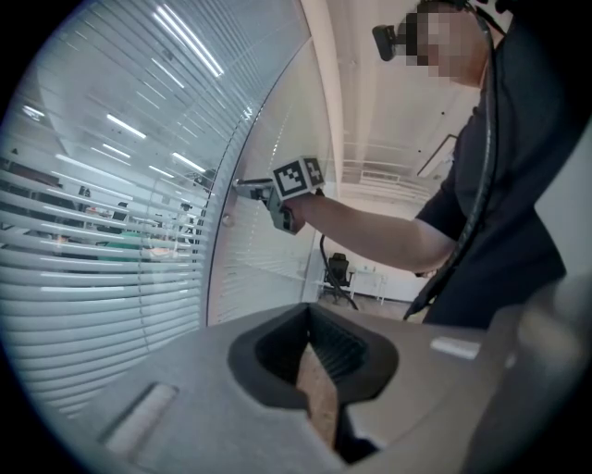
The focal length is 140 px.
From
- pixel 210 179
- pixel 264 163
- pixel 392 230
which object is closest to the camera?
pixel 392 230

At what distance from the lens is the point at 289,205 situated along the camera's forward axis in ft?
0.94

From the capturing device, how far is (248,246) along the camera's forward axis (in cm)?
45.0

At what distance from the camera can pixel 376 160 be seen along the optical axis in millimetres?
2698

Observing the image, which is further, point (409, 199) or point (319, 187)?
point (409, 199)

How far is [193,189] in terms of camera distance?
251 mm

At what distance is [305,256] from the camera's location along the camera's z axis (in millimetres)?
1222

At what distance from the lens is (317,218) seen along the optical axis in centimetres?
26.9

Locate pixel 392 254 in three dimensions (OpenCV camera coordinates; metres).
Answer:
(0.172, 0.036, 0.228)

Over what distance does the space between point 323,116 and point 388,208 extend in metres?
3.02

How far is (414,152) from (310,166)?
3.26 metres

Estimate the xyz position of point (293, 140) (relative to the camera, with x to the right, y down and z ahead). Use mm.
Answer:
(-27, -466, 612)

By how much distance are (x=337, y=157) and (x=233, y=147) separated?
2098mm

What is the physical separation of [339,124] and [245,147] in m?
2.14

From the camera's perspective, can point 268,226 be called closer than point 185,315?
No

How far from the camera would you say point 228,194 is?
32.7 cm

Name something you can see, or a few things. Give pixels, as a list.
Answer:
- office chair (339, 273)

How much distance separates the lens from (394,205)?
313.5 cm
